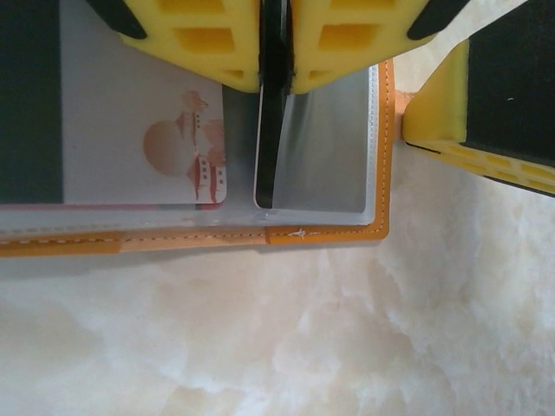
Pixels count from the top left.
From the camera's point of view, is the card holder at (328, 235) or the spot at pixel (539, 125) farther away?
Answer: card holder at (328, 235)
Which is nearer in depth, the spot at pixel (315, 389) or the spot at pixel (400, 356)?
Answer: spot at pixel (315, 389)
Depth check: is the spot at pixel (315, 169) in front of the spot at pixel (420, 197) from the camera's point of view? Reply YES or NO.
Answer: YES
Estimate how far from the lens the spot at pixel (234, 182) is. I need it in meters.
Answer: 0.096
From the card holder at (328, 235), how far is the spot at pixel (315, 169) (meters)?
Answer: 0.024
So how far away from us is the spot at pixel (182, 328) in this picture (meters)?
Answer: 0.093
